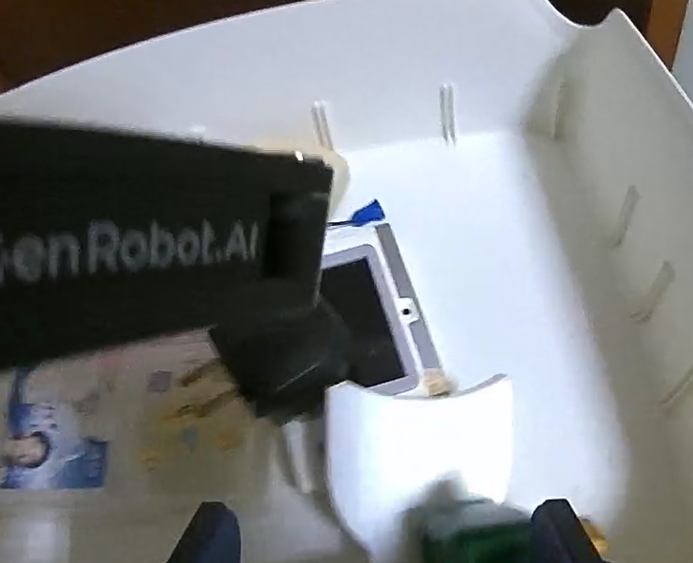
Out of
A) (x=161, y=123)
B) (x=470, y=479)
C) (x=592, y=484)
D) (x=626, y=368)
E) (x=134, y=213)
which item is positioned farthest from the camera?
(x=161, y=123)

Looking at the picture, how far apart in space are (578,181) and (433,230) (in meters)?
0.070

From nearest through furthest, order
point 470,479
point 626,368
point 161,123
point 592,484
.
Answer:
point 470,479, point 592,484, point 626,368, point 161,123

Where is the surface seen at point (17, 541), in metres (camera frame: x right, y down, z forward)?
(-0.135, 0.098, 0.191)

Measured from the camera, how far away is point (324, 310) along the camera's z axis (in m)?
0.173

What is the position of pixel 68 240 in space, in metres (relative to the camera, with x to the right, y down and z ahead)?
(-0.022, -0.004, 0.043)

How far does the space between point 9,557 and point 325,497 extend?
0.135 m

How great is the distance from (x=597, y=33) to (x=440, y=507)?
0.628 ft

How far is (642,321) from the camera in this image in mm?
198

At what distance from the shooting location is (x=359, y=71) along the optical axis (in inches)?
9.55

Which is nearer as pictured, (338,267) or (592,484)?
(592,484)

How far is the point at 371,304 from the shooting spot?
0.196 meters

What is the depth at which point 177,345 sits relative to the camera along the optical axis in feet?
0.628

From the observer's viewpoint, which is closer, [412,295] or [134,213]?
[134,213]

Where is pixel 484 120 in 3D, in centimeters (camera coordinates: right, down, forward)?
(6.4, -7.7, 26.5)

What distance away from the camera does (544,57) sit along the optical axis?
0.778 feet

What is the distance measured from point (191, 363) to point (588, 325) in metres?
0.145

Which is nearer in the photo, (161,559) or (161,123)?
(161,559)

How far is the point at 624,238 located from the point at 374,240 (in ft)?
0.323

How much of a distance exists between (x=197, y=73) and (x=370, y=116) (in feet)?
0.263

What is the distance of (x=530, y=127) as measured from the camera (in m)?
0.266

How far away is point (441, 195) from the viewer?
0.257 metres

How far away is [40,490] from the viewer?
170 millimetres
